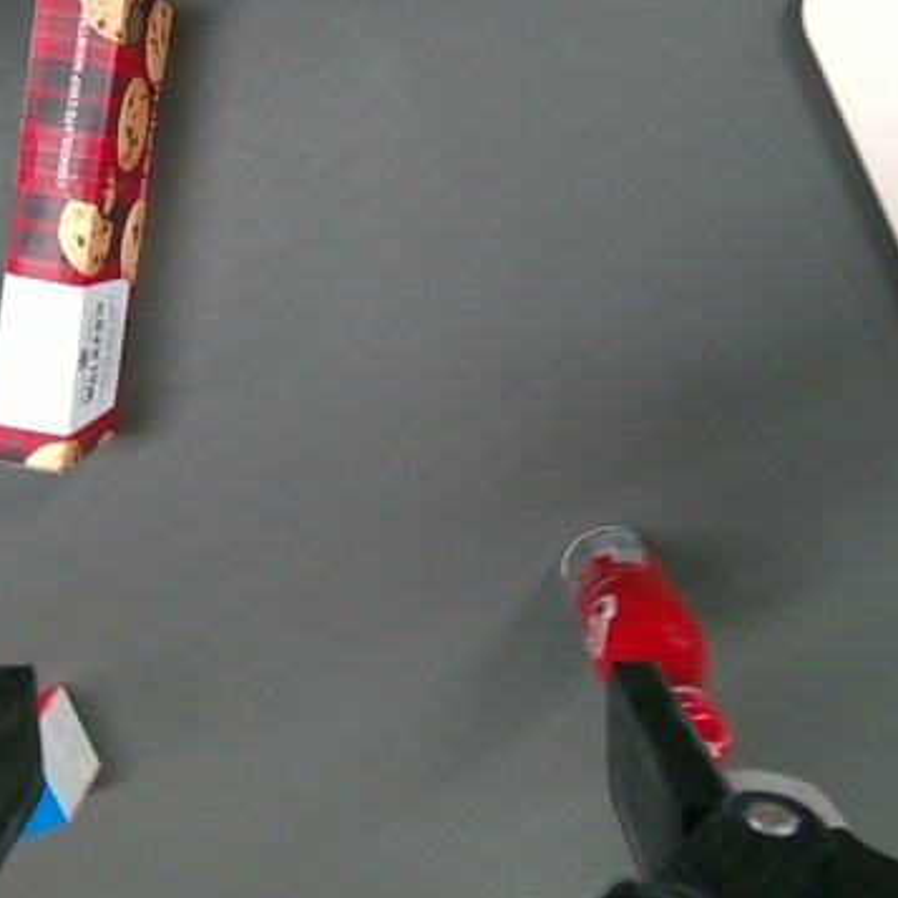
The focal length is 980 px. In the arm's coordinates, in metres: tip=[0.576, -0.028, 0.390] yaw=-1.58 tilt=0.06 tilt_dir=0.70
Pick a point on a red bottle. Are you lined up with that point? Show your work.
Red bottle: at (635, 615)
Going straight down, the gripper lands at: (388, 364)
Offset right in the picture ≈ 0.119 m
Offset up in the picture ≈ -0.112 m
Picture right, in the arm's axes = (cos(yaw), sin(yaw)) = (cos(-1.58), sin(-1.58)) = (-0.009, -1.000)
Picture up, in the arm's axes = (-sin(yaw), cos(yaw)) = (1.000, -0.009)
Move = offset right × picture right + offset up × picture up = 0.119 × (-0.009, -1.000) + (-0.112) × (1.000, -0.009) = (-0.113, -0.118) m
Goal = tip + move = (0.576, -0.028) + (-0.113, -0.118) = (0.463, -0.146) m
Length of the move = √((-0.113)² + (-0.118)²) = 0.163 m
Lined up (within 0.02 m)? 0.163 ≥ 0.02, so no
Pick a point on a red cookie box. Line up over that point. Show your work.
Red cookie box: at (96, 61)
Going straight down, the gripper lands at: (388, 364)
Offset right in the picture ≈ -0.127 m
Offset up in the picture ≈ 0.151 m
Picture right, in the arm's axes = (cos(yaw), sin(yaw)) = (cos(-1.58), sin(-1.58)) = (-0.009, -1.000)
Picture up, in the arm's axes = (-sin(yaw), cos(yaw)) = (1.000, -0.009)
Move = offset right × picture right + offset up × picture up = -0.127 × (-0.009, -1.000) + 0.151 × (1.000, -0.009) = (0.152, 0.126) m
Goal = tip + move = (0.576, -0.028) + (0.152, 0.126) = (0.728, 0.098) m
Length of the move = √(0.152² + 0.126²) = 0.197 m
Lined up to begin with (within 0.02 m)? 0.197 ≥ 0.02, so no
